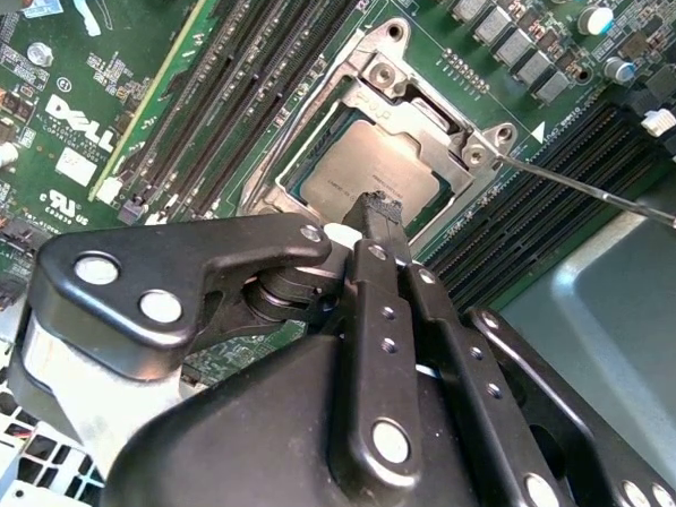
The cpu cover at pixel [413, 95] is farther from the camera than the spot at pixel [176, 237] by 7.2 cm.
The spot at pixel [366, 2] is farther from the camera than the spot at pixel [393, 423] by 7.9 cm.
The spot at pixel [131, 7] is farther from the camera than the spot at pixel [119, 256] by 7.2 cm.
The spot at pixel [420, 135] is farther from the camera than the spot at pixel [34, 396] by 8.5 cm.
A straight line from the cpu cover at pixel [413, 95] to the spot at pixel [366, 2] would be 3.4 cm long.
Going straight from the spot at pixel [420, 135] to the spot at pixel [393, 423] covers 11.8 cm.
